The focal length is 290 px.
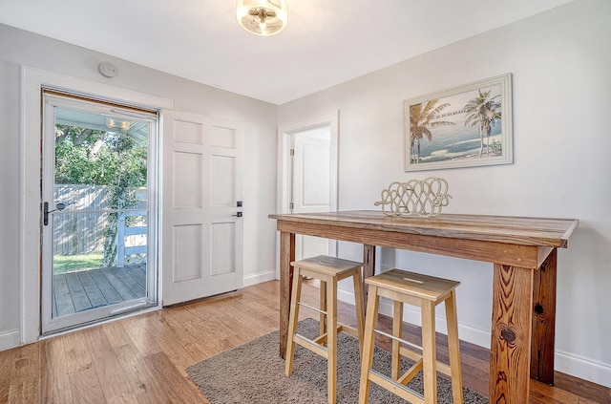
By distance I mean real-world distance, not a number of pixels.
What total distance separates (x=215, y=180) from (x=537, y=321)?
295 cm

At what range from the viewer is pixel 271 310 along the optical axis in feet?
9.14

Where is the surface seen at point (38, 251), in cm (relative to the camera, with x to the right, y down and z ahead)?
(-202, 38, 217)

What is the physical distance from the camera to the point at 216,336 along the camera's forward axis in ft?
7.45

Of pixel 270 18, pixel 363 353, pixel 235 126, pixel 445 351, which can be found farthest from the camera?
pixel 235 126

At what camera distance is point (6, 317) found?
2.05m

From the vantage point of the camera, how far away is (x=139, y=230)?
9.30 ft

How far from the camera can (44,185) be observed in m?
2.25

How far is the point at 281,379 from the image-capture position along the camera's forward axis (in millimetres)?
1728

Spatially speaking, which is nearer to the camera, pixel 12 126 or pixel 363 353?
pixel 363 353

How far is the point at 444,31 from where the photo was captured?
2076mm

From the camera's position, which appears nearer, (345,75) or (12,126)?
(12,126)

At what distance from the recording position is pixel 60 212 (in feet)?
7.70

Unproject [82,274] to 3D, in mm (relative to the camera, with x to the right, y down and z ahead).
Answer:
(-1971, 642, 2531)

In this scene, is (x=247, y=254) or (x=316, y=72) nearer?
(x=316, y=72)

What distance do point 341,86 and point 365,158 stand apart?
844mm

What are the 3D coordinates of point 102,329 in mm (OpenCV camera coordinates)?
(-1665, 1050, 2350)

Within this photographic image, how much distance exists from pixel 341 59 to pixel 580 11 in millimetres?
1567

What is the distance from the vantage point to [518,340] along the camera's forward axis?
3.31ft

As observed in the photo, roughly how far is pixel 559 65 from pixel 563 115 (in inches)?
12.5

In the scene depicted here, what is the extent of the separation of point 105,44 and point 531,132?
3.23 m

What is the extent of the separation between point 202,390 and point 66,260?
1751 mm

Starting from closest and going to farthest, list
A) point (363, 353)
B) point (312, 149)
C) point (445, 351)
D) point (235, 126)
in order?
1. point (363, 353)
2. point (445, 351)
3. point (235, 126)
4. point (312, 149)
